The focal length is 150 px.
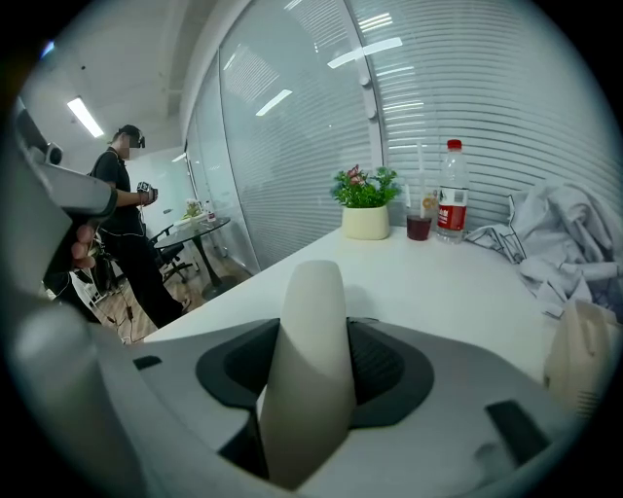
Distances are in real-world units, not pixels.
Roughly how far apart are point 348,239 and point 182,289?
7.610 ft

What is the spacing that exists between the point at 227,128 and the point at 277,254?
1075 mm

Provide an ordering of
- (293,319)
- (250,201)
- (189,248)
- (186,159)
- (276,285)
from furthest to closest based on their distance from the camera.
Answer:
(186,159) > (189,248) > (250,201) > (276,285) > (293,319)

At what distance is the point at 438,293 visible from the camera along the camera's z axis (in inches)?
6.27

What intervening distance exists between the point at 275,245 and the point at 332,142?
732 mm

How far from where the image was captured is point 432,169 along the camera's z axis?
0.969 feet

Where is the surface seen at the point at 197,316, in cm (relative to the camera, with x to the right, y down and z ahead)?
(-17.7, 10.9, 18.0)

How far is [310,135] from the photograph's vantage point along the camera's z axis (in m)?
0.488

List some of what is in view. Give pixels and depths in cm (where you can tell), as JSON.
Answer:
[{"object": "person", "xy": [121, 225]}, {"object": "cream telephone handset", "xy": [310, 360], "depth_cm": 7.6}]

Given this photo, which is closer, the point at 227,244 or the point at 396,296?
the point at 396,296

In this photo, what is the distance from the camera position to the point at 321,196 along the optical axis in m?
0.579

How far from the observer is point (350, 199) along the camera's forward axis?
1.133ft

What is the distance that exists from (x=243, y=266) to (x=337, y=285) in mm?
2027

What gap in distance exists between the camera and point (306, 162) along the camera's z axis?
1.833ft

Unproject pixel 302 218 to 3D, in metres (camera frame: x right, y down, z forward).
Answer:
(-0.045, -0.138, 0.709)

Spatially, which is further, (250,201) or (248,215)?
(248,215)

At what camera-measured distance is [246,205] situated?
108.5cm

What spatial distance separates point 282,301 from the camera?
7.90 inches
